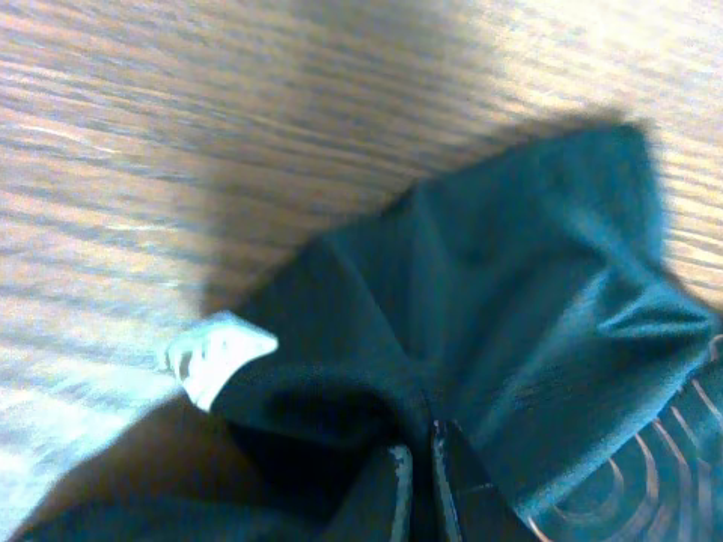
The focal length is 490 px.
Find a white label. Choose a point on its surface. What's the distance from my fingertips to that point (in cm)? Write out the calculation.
Where the fingertips would meet: at (417, 445), depth ≈ 9.5 cm
White label: at (226, 341), depth ≈ 14.2 cm
Ahead = object depth - fingertip depth = 14.2 - 9.5 = 4.7 cm
Right of the fingertips ≈ -5.6 cm
Down from the fingertips ≈ -1.4 cm
Distance = sqrt(ahead^2 + right^2 + down^2) = sqrt(4.7^2 + (-5.6)^2 + (-1.4)^2) = 7.4 cm
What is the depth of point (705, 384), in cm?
19.2
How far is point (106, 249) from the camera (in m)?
0.139
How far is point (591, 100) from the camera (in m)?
0.182
